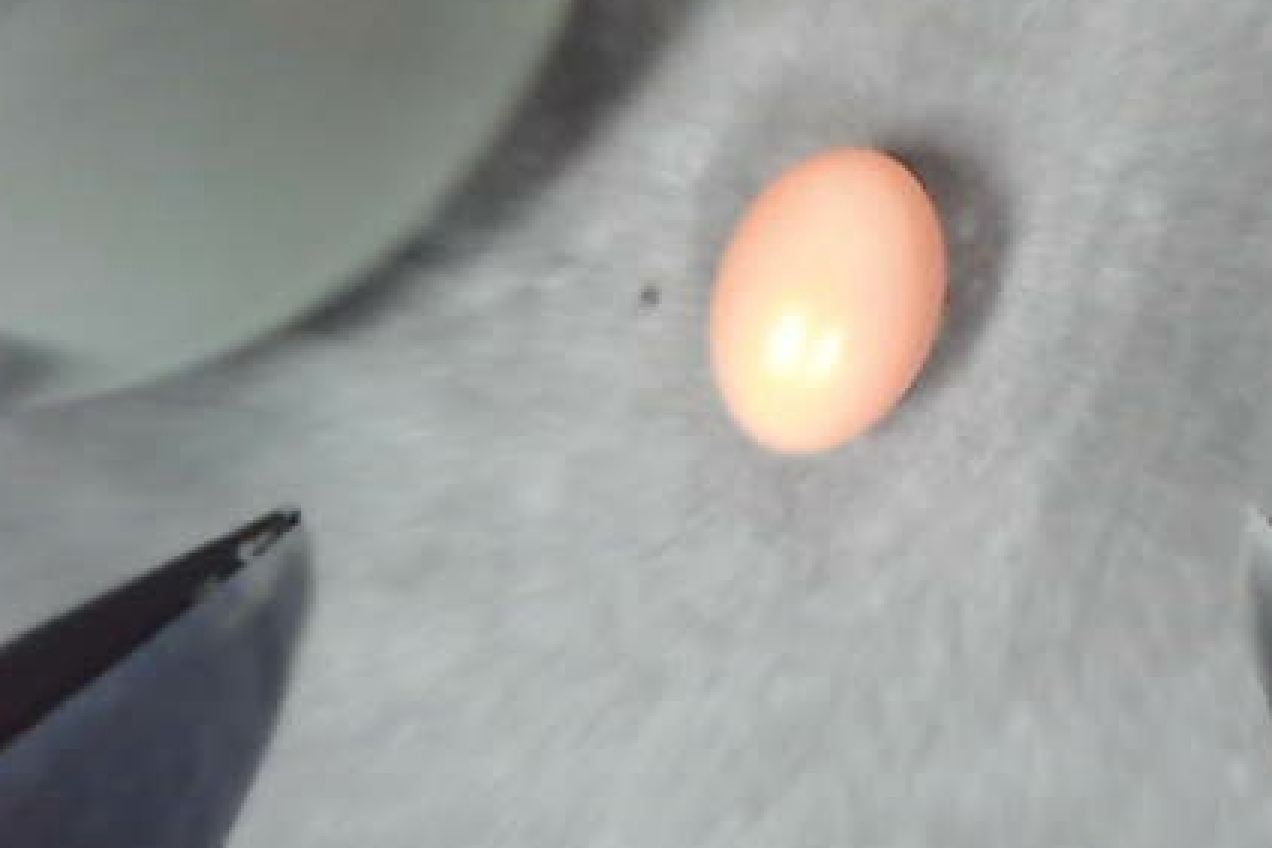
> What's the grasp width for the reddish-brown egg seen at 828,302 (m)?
Looks like 0.044 m.
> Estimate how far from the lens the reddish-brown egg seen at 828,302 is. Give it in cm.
It's roughly 24.2 cm from the lens.
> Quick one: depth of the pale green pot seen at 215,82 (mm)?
It's about 212 mm away.
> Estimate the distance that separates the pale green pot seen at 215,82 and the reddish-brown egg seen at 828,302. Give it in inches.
Just about 4.2 in.
